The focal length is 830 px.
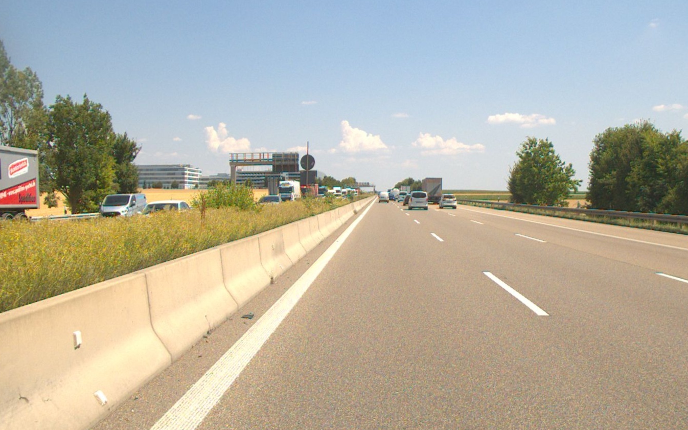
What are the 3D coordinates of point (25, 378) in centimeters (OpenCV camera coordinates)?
(-185, 90, 498)

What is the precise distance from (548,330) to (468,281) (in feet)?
18.3

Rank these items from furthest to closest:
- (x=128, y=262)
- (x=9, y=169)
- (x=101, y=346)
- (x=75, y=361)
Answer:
(x=9, y=169)
(x=128, y=262)
(x=101, y=346)
(x=75, y=361)

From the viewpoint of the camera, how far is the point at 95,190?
72404 mm

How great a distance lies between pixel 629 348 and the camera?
836 cm

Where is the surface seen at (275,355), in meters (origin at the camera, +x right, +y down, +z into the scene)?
(-0.66, 1.30, 8.11)

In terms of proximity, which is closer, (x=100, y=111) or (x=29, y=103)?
(x=29, y=103)

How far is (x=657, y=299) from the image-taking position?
40.9 feet

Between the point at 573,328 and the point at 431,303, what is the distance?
9.09 feet

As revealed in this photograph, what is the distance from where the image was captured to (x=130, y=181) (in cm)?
7962

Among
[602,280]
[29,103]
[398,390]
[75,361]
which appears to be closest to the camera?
[75,361]

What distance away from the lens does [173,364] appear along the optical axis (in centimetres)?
758

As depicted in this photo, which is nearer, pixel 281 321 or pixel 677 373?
pixel 677 373

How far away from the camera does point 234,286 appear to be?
11.6 metres

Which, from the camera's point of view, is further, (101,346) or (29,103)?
(29,103)

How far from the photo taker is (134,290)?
7.20 metres

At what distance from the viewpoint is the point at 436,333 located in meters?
9.47

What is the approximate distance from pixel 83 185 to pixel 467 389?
213 ft

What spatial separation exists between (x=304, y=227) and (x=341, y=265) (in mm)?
4836

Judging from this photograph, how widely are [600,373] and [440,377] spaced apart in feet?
4.67

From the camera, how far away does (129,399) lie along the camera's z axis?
6.24m

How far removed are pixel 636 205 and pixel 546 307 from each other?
41364 mm

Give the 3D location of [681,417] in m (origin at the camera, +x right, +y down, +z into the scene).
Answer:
(2.41, 1.38, 5.77)
